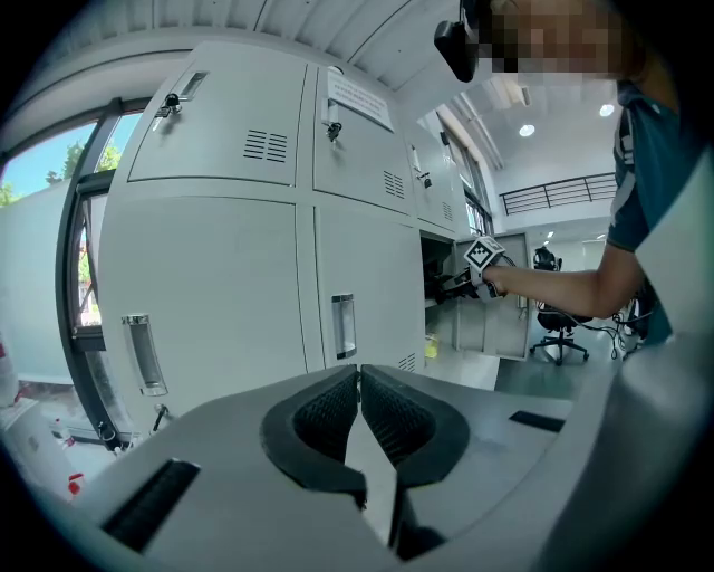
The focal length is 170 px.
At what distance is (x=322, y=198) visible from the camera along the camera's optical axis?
0.881ft

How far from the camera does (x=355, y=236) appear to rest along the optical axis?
1.002ft

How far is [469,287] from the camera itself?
437 millimetres

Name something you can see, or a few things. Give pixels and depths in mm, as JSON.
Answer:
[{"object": "closed door handle", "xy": [343, 325], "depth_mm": 285}]

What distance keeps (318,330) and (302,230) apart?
159 millimetres

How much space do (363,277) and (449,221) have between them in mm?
459

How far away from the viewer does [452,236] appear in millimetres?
563

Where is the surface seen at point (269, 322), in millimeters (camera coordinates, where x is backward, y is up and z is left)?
(-218, -52, 123)

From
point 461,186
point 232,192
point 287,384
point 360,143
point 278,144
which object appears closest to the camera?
point 287,384

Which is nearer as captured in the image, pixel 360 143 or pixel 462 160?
pixel 360 143

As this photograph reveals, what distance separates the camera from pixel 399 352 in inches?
14.58

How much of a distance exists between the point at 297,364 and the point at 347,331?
3.94 inches

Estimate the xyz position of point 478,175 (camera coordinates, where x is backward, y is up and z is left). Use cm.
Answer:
(-392.8, 330.2, -365.6)

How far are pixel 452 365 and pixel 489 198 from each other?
20.275ft

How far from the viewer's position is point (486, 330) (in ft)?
1.679

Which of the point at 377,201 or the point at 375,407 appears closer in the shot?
the point at 375,407

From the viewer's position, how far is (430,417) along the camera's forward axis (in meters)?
0.055

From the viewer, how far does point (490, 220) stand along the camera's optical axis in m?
4.101
